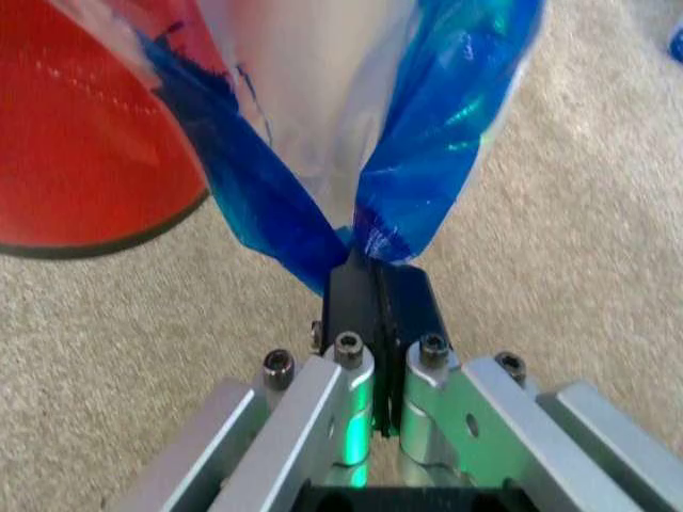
What is the direct line distance between the point at 505,275 and the point at 511,323? Answer in mm. A rough figure will do.

38 mm

What is the direct line distance between the point at 180,352 and the point at 29,379? Answer in mm. A rough figure will do.

115 mm

What is the direct line distance between the point at 542,293 and the point at 597,35? Answer in mm. A rough figure will do.

351 mm

Which object has the greater depth, the point at 100,482 or the point at 542,293?

the point at 542,293

Compare the point at 180,352 with the point at 505,275: which one is closer to the camera?

the point at 180,352

Which is at a greater distance from the camera, the point at 597,35 or the point at 29,379?

the point at 597,35

What's the depth to the point at 511,323? Answer in mm. A rough figure will do.

329 mm

